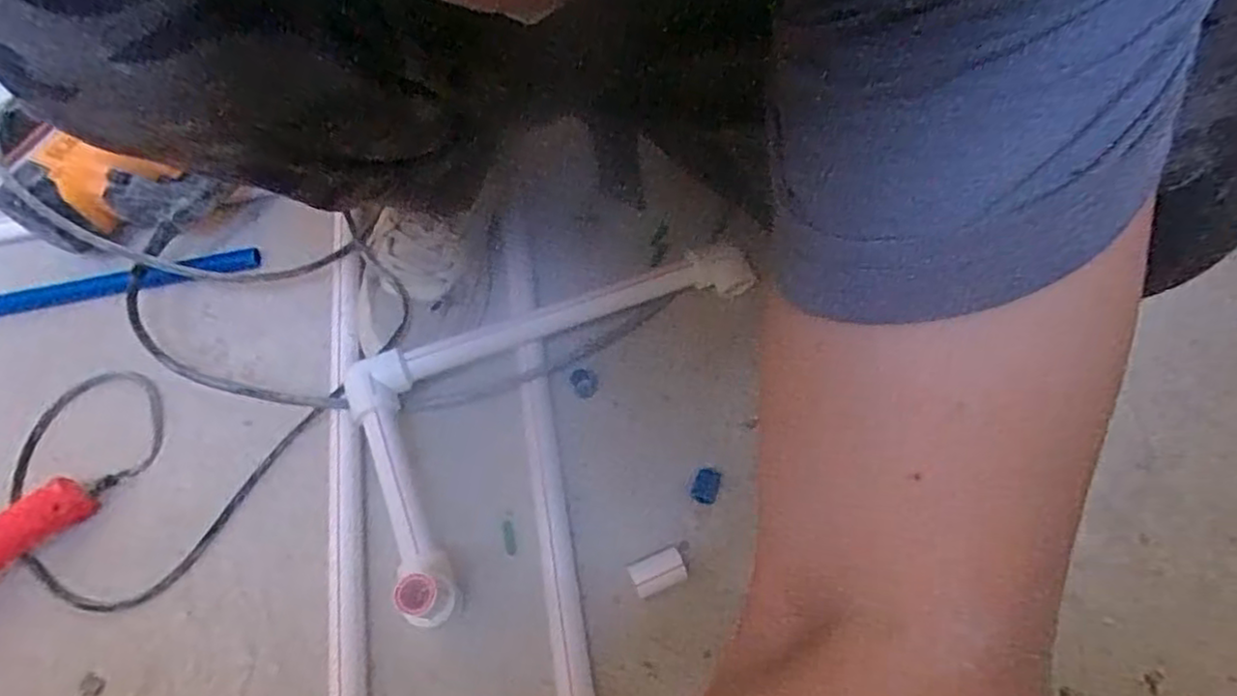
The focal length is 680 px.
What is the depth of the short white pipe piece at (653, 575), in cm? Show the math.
Edges: (632, 584), (684, 560)
Actual size ≈ 4.3 cm
Size in the image = √((684 - 632)² + (584 - 560)²) = 57 px
Depth = focal length × actual size / size in the image = 680 × 4.3 / 57 = 51.3 cm
